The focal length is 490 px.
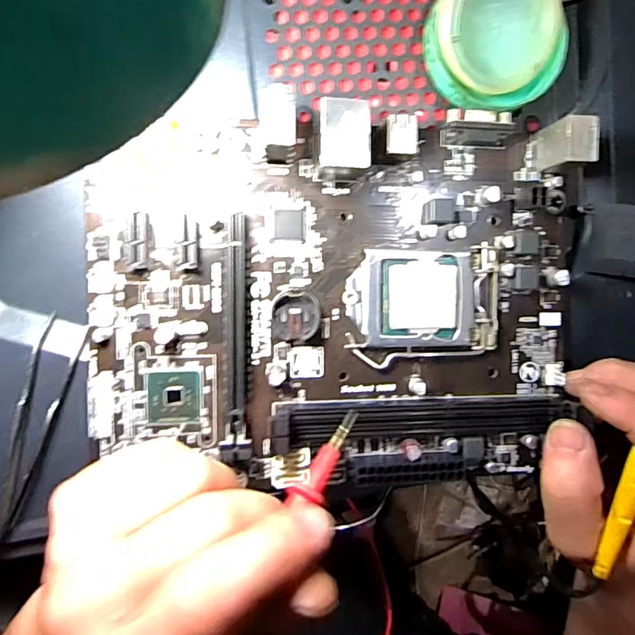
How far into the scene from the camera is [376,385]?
23.3cm

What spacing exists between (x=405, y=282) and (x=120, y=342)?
0.427ft

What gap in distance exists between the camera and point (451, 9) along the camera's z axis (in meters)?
0.20

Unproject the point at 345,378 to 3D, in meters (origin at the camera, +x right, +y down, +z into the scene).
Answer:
(0.014, 0.029, 0.232)

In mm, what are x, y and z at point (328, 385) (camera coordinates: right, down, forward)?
(6, 32, 231)

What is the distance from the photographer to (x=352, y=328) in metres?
0.23

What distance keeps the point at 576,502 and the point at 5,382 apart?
24.8 centimetres

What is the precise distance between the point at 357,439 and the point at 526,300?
0.11 metres

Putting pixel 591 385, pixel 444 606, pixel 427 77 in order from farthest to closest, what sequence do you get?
1. pixel 444 606
2. pixel 427 77
3. pixel 591 385

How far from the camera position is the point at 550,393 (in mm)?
240

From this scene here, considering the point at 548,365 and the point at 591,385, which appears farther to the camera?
the point at 548,365

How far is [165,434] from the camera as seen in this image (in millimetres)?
223

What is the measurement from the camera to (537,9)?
21.4 cm

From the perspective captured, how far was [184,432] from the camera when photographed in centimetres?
22.4

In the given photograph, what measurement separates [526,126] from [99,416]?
0.24 metres

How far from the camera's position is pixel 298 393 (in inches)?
9.02

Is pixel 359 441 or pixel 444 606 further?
pixel 444 606

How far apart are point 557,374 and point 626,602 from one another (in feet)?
0.42

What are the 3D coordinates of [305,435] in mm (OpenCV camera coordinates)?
(-5, 53, 222)

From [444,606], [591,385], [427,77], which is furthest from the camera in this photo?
[444,606]

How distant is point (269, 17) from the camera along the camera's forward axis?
216 mm

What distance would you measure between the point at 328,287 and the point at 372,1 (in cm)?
13.6

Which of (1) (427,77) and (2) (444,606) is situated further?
(2) (444,606)
